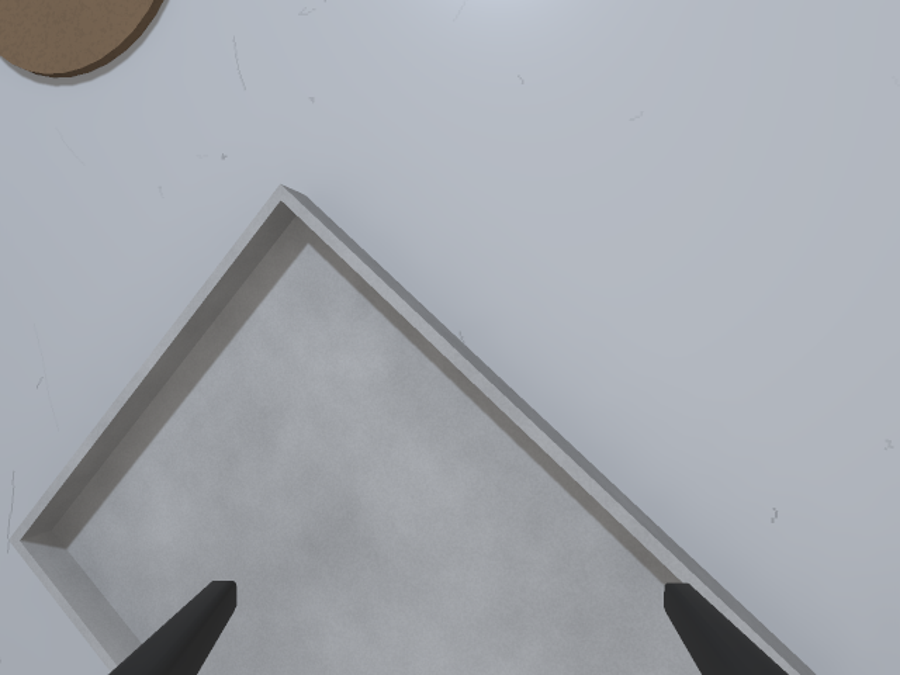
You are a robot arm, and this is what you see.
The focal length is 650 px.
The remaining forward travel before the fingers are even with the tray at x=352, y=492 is 0.07 metres.
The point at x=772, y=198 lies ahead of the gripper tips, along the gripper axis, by 0.05 metres.
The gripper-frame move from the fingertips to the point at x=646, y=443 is 0.06 metres to the right, 0.02 metres up and 0.05 metres forward.
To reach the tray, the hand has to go left.
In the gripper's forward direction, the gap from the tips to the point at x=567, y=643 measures 0.05 metres.
